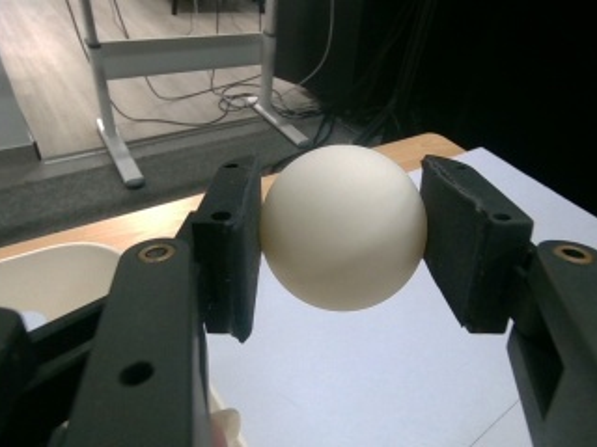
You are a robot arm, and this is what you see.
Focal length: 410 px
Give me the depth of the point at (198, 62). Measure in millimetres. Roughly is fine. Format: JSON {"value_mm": 1809}
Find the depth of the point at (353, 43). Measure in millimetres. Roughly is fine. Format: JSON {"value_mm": 1811}
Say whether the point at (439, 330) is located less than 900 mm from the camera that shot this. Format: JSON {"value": true}
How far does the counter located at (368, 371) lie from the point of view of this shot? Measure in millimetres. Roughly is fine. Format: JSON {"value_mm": 343}
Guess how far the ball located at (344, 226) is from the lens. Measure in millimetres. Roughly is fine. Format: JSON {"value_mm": 99}
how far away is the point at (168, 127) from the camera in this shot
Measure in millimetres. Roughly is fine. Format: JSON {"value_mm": 1953}
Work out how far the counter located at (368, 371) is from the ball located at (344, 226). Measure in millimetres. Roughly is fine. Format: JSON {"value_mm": 279}
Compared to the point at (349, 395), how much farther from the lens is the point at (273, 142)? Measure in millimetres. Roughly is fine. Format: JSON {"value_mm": 1660}
